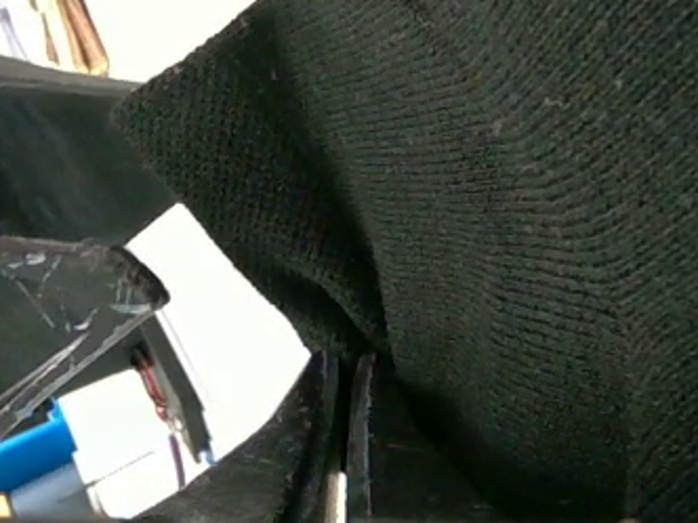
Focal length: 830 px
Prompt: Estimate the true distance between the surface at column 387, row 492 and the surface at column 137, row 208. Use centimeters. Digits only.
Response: 13.0

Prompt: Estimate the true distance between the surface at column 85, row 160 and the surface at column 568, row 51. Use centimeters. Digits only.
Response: 13.8

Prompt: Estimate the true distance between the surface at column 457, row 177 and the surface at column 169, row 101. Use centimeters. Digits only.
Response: 5.4

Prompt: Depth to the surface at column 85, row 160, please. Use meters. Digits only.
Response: 0.191

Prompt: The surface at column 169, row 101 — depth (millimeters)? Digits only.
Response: 135

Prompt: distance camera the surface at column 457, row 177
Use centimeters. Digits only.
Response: 10.7

